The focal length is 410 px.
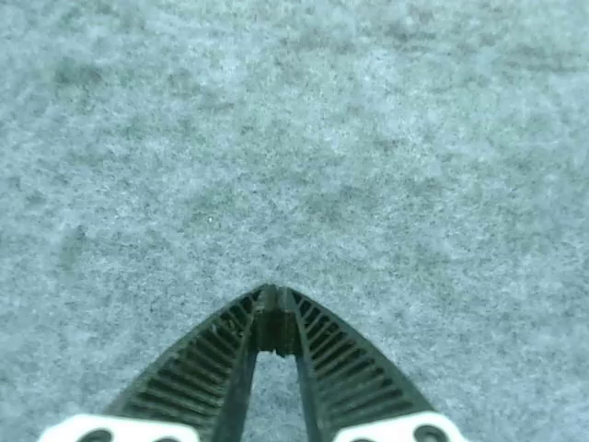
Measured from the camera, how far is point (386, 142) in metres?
0.151

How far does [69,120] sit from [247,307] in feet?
0.319

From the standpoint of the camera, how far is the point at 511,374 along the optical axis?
14.1 centimetres

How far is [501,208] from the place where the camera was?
0.492ft

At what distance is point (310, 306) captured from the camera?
0.388ft

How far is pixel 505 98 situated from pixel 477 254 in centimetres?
5.8

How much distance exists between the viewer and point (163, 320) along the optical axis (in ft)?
0.462

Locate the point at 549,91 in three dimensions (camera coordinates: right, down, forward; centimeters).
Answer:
(9.0, -4.8, 15.3)

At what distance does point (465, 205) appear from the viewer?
5.92 inches

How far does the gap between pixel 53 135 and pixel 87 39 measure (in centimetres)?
3.8

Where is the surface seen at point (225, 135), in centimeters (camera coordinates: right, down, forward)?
(-2.8, -3.1, 15.0)

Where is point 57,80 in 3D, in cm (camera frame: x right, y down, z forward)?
(-9.0, -5.1, 15.3)

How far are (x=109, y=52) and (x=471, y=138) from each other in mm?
137

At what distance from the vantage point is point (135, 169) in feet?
0.485

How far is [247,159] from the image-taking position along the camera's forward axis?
0.149 metres

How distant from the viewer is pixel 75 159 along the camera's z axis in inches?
5.85

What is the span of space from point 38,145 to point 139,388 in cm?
10.7

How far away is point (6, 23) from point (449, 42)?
167 mm
